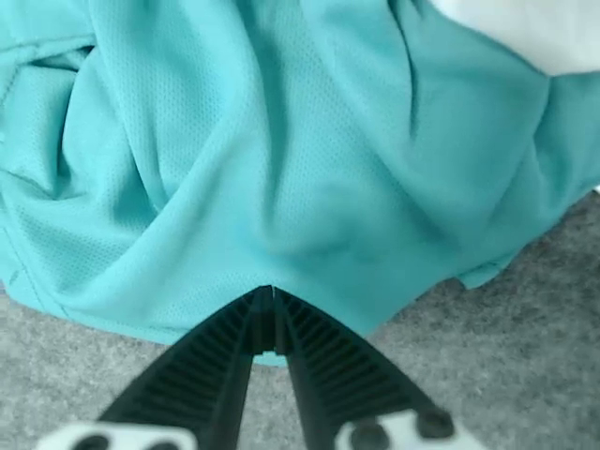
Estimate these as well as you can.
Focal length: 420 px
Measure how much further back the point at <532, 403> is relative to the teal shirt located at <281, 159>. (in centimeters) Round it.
approximately 3 centimeters
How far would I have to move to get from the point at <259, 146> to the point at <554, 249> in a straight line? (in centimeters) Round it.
approximately 10 centimeters
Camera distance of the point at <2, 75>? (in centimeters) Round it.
approximately 13 centimeters
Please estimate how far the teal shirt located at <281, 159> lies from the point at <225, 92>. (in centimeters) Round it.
approximately 2 centimeters
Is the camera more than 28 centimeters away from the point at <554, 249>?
no
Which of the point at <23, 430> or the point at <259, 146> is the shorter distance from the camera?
the point at <259, 146>
